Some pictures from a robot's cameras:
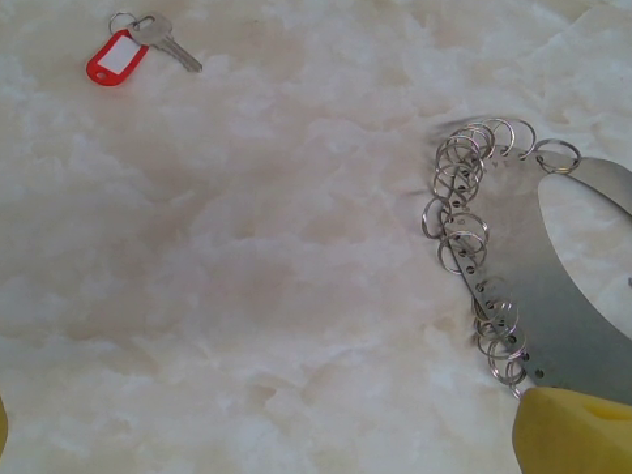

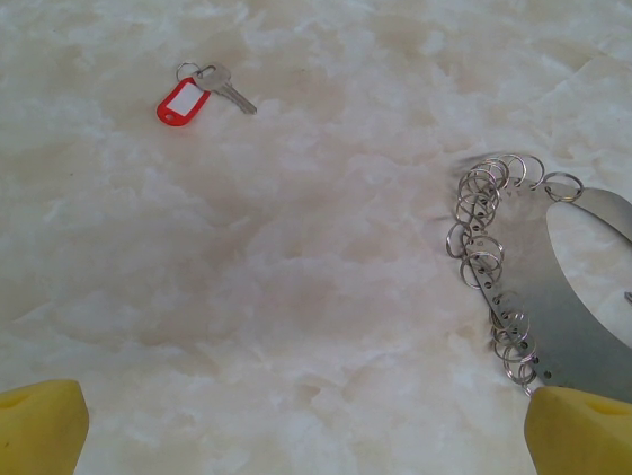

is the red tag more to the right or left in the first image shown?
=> left
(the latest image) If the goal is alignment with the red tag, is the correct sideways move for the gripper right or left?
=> left
